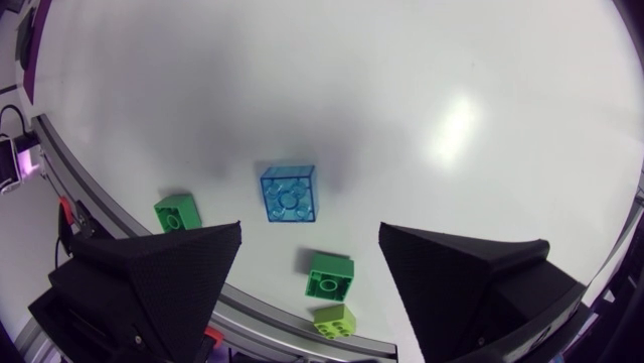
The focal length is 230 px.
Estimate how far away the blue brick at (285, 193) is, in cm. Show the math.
Physical size ≈ 3.2 cm
Opposite edges: (262, 194), (313, 193)
Size in the image = √((313 - 262)² + (194 - 193)²) = 51 px
Depth = focal length × physical size / size in the image = 230 × 3.2 / 51 = 14.4 cm
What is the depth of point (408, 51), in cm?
11.6
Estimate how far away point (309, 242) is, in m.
0.17
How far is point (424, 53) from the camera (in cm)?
11.4
